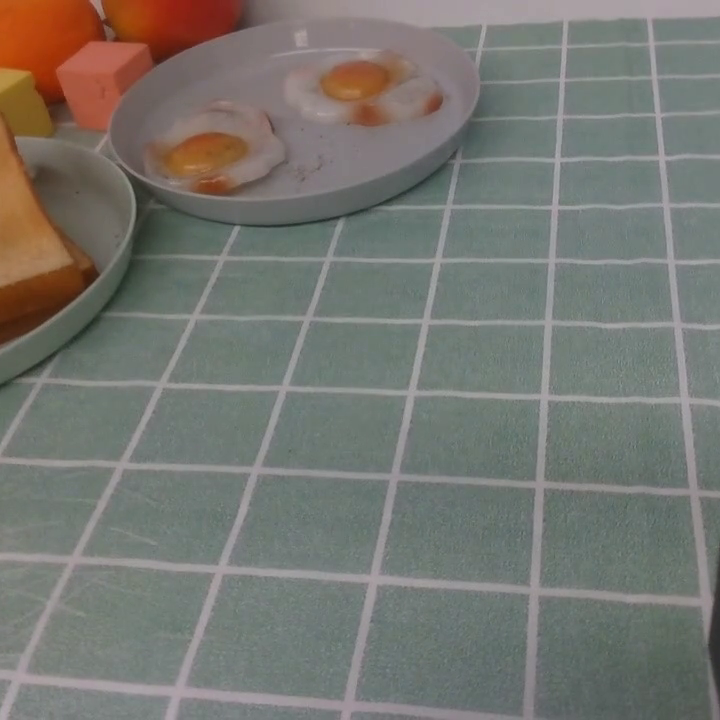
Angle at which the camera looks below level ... 42 degrees
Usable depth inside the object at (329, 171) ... 1.9 cm
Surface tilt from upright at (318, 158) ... 89 degrees
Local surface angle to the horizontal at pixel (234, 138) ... 8 degrees
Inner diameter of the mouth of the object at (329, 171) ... 17.1 cm
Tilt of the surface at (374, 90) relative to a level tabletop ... 6 degrees
